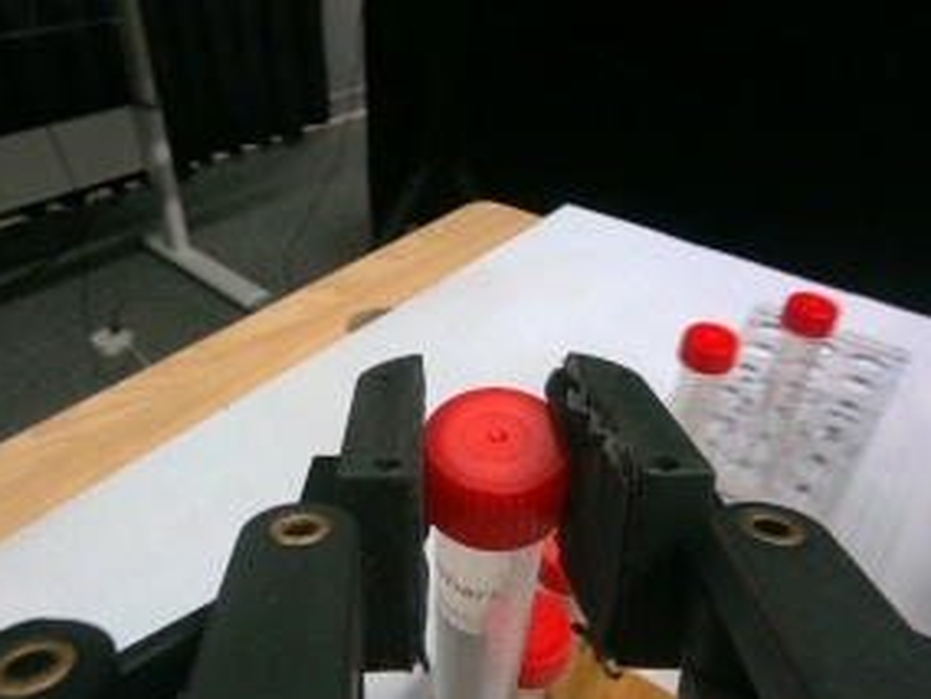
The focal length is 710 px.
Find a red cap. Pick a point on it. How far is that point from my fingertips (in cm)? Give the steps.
Where the fingertips would meet: pixel (486, 442), depth ≈ 11.4 cm
Red cap: pixel (496, 464), depth ≈ 8.3 cm
Ahead = object depth − fingertip depth = 8.3 − 11.4 = -3.1 cm
Right of the fingertips ≈ -0.1 cm
Down from the fingertips ≈ 0.1 cm
Total distance = √(ahead² + right² + down²) = √((-3.1)² + (-0.1)² + 0.1²) = 3.1 cm
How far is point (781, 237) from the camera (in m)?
1.047
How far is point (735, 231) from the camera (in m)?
1.103
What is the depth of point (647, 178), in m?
1.192
